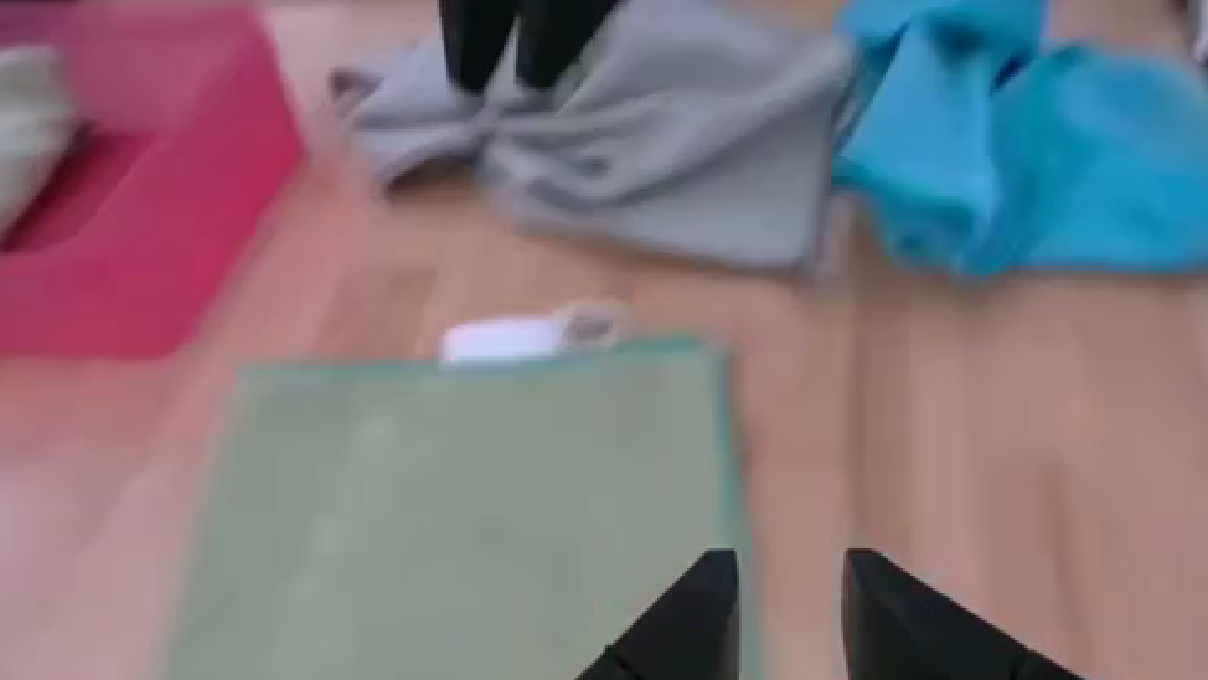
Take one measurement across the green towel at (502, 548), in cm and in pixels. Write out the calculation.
Real span ≈ 20.2 cm
Endpoints: (192, 570), (744, 532)
Span in the image = √((744 − 192)² + (570 − 532)²) = 553 px
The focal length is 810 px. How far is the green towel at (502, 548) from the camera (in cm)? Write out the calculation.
Distance = focal length × real span / span in the image = 810 × 20.2 / 553 = 29.6 cm
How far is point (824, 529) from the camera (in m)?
0.282
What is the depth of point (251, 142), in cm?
38.9
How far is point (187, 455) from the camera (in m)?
0.321
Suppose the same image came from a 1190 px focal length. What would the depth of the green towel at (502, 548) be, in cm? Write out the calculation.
Distance = focal length × real span / span in the image = 1190 × 20.2 / 553 = 43.5 cm
